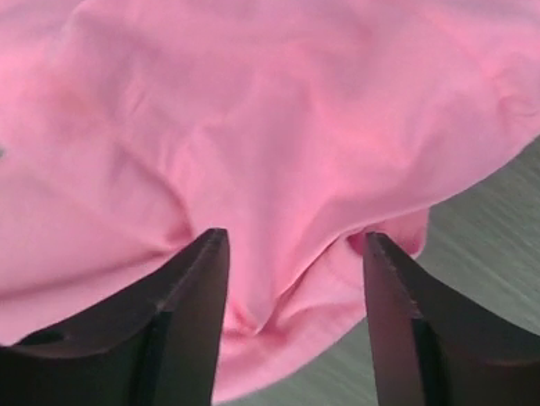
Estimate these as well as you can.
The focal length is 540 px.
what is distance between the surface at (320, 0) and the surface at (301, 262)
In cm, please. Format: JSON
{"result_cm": 13.2}
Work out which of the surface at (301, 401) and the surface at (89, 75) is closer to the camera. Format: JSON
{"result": "surface at (89, 75)"}
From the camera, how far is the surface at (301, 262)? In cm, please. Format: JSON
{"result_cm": 27.0}
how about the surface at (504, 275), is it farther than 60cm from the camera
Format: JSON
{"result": false}
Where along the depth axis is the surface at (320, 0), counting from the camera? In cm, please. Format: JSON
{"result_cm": 26.9}
